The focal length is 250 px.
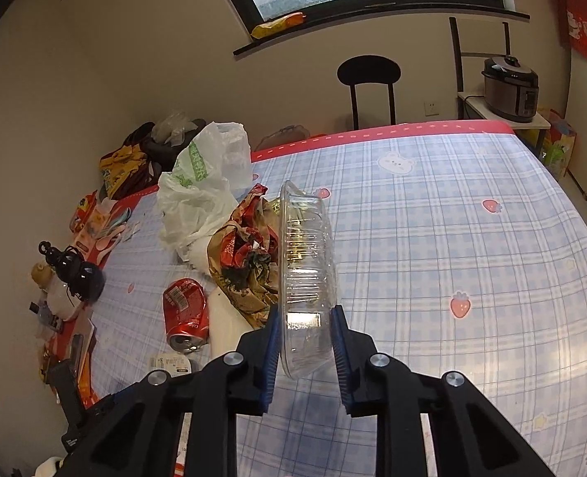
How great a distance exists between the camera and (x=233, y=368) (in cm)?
7.2

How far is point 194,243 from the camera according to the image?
0.372 meters

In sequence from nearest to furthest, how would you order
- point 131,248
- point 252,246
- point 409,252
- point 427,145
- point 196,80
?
point 252,246 < point 409,252 < point 427,145 < point 131,248 < point 196,80

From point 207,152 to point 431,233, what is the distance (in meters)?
0.346

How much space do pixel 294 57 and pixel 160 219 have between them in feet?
3.049

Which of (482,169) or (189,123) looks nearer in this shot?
(482,169)

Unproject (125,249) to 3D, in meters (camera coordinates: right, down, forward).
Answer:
(-0.467, 0.027, 0.597)

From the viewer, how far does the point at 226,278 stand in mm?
245

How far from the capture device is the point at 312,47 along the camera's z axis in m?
0.913

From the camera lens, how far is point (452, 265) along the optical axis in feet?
0.840

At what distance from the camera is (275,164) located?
518 mm

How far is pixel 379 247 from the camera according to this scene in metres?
0.313

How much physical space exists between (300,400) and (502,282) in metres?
0.266

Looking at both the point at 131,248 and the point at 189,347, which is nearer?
the point at 189,347

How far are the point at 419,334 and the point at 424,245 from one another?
4.50 inches

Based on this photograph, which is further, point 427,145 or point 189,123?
point 189,123

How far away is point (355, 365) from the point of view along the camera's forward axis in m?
0.074

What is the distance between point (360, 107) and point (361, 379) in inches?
52.24

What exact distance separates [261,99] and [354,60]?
56.1 centimetres

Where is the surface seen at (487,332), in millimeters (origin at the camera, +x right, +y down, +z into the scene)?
(202, 97, 195)

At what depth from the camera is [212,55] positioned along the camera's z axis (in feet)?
3.118

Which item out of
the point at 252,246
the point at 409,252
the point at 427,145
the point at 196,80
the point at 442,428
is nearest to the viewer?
the point at 442,428

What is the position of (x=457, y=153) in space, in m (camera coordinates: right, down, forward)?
(0.275, -0.147, 0.347)
